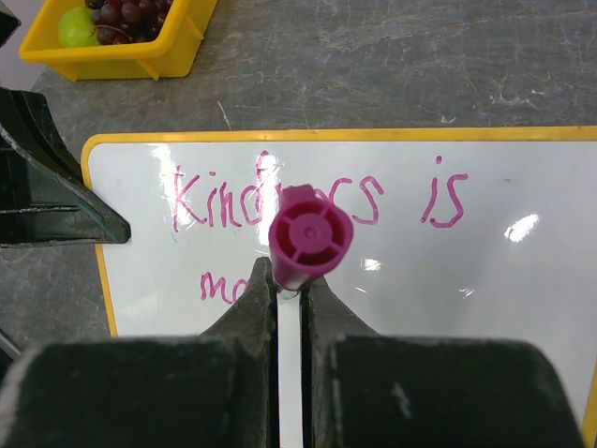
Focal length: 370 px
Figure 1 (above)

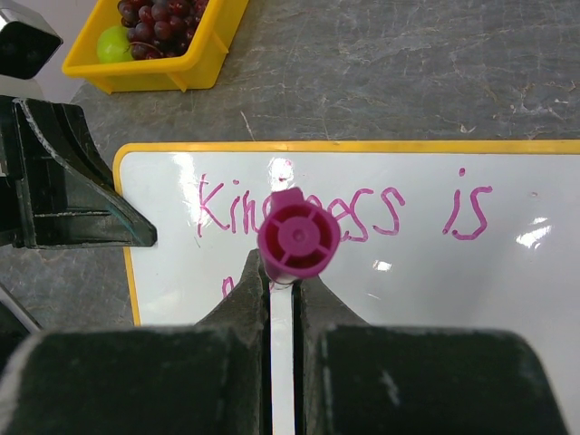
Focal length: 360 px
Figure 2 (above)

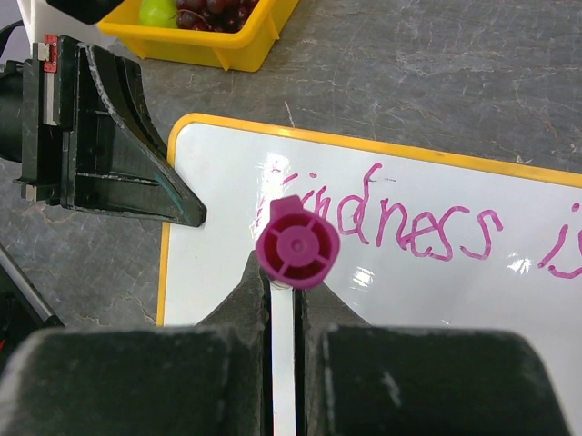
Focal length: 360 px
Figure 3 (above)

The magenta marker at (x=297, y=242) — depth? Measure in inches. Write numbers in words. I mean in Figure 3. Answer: Three inches
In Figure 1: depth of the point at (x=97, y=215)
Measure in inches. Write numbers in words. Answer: Nine inches
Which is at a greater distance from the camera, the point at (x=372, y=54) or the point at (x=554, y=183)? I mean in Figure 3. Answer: The point at (x=372, y=54)
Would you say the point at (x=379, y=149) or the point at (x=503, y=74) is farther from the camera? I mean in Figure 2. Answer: The point at (x=503, y=74)
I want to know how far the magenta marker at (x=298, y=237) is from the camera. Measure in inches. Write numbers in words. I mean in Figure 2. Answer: Three inches
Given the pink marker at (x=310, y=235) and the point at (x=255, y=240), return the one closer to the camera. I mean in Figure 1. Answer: The pink marker at (x=310, y=235)
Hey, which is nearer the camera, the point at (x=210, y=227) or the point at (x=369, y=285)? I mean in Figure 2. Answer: The point at (x=369, y=285)
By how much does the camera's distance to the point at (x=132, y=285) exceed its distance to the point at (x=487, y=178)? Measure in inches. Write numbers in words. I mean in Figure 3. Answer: Eight inches
